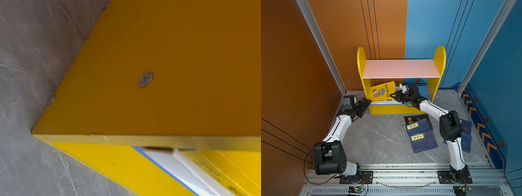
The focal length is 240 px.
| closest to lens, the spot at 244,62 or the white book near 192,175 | the spot at 244,62 |
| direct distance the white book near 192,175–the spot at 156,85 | 5.5 centimetres |
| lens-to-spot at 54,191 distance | 24.8 centimetres |
